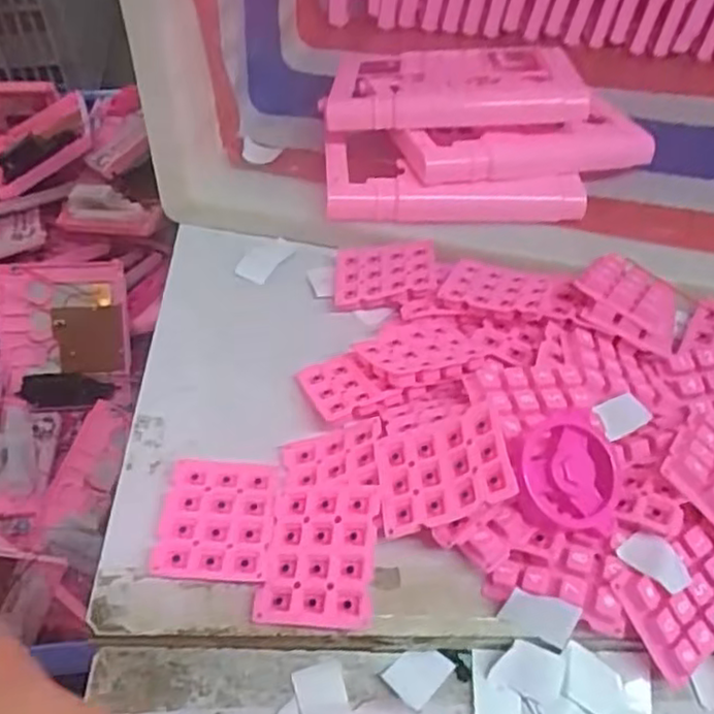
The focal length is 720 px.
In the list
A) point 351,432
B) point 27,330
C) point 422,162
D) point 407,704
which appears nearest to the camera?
point 407,704

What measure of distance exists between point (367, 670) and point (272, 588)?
2.13 inches

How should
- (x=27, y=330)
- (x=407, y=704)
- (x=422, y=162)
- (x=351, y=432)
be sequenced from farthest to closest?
1. (x=27, y=330)
2. (x=422, y=162)
3. (x=351, y=432)
4. (x=407, y=704)

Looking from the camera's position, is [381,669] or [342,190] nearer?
[381,669]

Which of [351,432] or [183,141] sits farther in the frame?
[183,141]

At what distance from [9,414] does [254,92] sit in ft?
1.46

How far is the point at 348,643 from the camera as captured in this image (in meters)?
0.31

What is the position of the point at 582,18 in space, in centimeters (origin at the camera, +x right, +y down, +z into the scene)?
(18.9, -28.5, 60.8)

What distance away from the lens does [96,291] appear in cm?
81.5

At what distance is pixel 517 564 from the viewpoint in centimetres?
31.6

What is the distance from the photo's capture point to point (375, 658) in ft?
1.03

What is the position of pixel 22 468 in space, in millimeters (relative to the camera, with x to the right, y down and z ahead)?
(-333, 111, 720)

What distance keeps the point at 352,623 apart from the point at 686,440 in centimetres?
17.2

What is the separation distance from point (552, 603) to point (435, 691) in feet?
0.20

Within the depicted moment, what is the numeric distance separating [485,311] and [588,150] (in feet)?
0.49

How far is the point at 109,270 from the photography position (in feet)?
2.70

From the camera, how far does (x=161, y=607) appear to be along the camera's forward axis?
310 millimetres

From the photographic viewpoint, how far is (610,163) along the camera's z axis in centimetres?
47.3

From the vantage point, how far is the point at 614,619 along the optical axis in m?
0.30

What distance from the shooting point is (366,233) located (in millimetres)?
456

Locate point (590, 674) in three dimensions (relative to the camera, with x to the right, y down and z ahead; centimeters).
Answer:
(9.9, 13.5, 30.7)

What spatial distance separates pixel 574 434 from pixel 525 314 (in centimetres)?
9.1
